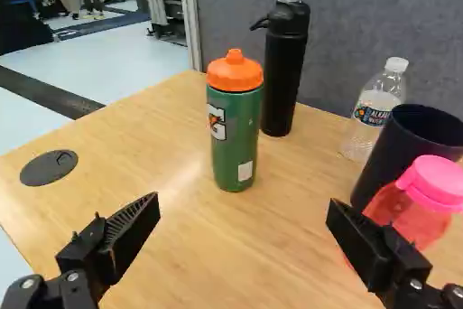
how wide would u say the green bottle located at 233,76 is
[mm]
roughly 66 millimeters
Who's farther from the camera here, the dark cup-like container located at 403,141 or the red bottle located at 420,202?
The more distant is the dark cup-like container.
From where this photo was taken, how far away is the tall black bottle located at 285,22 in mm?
Estimated at 338 millimeters.
